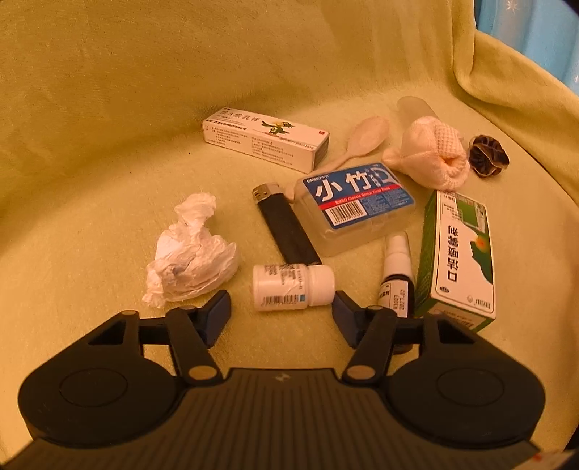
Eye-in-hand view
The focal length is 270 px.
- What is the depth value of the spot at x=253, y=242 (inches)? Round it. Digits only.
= 8
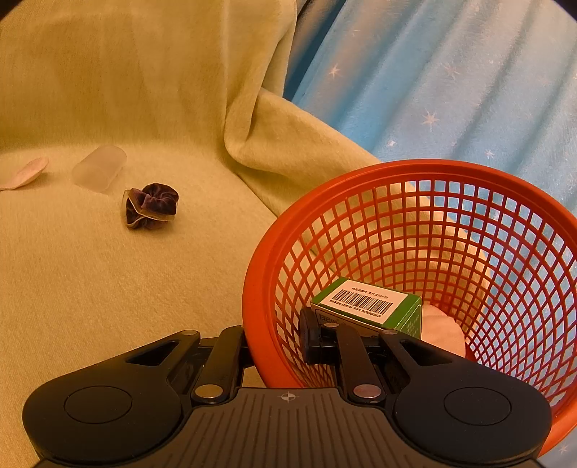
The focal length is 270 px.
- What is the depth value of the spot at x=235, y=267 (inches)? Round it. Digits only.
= 10
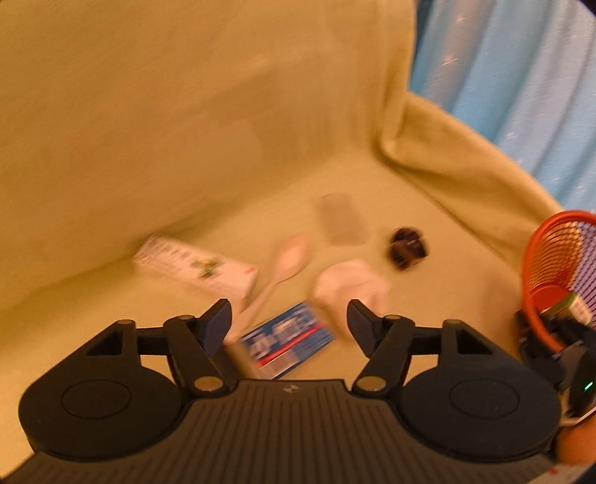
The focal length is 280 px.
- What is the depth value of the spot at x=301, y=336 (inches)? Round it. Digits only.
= 9
